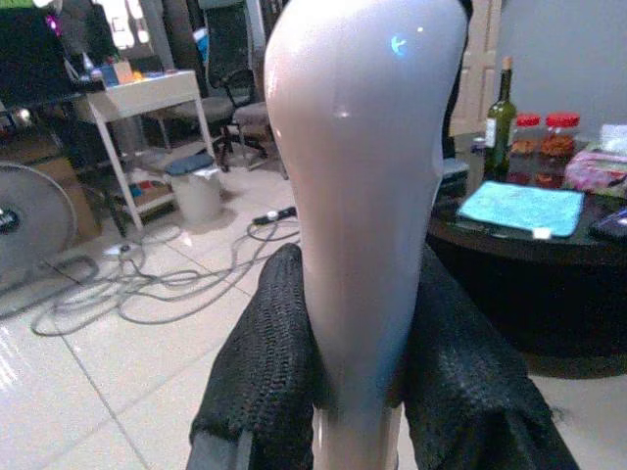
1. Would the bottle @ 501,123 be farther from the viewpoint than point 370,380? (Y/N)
Y
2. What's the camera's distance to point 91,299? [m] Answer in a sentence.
The depth of point 91,299 is 1.449 metres.
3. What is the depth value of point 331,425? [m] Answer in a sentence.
Point 331,425 has a depth from the camera of 0.080 metres.
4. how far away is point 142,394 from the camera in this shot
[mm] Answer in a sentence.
Measured from the camera, point 142,394 is 1048 millimetres away.
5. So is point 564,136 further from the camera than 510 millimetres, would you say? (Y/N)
Y
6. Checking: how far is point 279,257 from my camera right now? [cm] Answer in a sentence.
The z-distance from the camera to point 279,257 is 8.1 centimetres.
